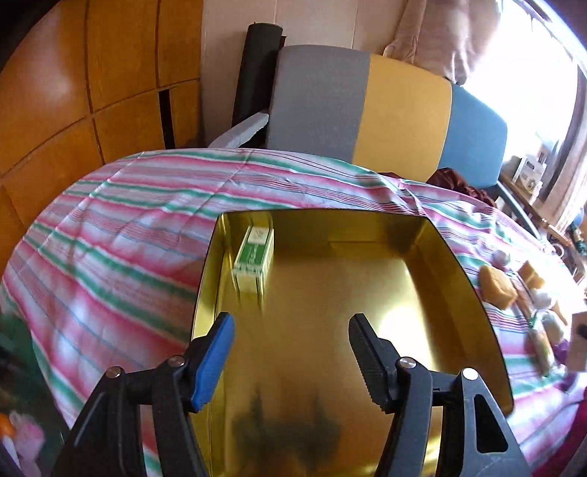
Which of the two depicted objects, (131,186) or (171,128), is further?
(171,128)

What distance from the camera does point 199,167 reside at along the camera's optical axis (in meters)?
0.439

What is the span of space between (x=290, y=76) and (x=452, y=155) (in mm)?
767

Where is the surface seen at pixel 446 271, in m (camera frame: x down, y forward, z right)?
(0.038, 0.239, 0.192)

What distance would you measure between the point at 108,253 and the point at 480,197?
0.956 metres

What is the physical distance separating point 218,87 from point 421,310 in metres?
1.383

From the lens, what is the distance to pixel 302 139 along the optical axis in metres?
0.905

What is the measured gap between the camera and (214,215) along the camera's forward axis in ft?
1.077

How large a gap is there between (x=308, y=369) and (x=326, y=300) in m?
0.078

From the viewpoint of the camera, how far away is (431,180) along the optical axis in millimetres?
636

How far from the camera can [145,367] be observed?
0.516ft

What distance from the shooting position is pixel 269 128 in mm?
908

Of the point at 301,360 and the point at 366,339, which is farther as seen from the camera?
the point at 301,360

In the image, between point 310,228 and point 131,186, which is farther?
point 131,186

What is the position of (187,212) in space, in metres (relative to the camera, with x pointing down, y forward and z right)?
(-0.042, 0.328, -0.165)

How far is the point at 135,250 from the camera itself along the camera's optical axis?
26.5 cm

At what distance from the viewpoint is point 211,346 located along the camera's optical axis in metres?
0.083
